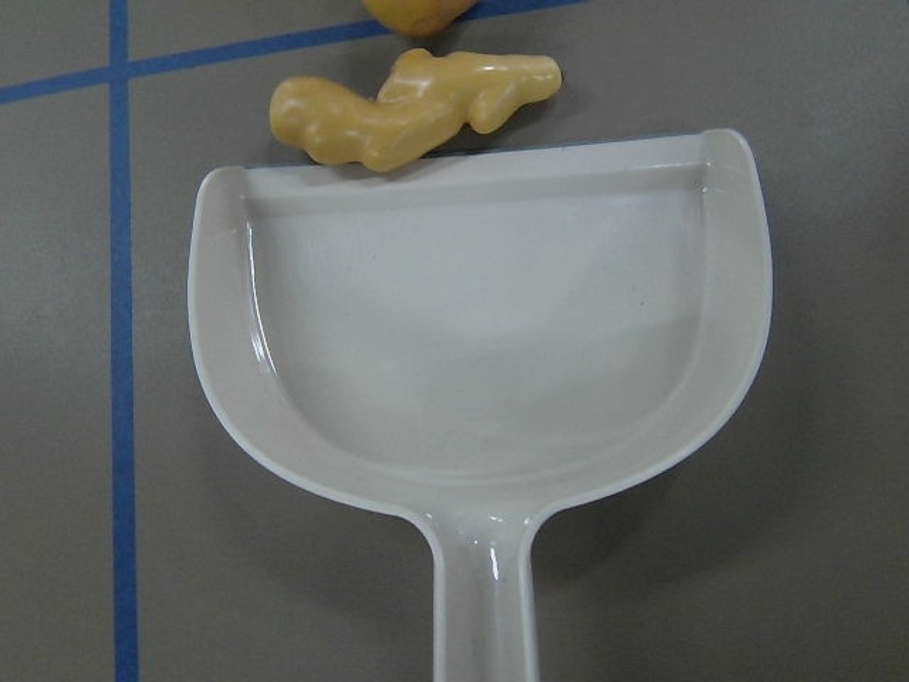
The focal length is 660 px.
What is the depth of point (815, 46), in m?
0.313
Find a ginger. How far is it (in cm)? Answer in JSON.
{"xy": [431, 95], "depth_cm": 29.8}
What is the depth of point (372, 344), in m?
0.294
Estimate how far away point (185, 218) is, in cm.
31.7
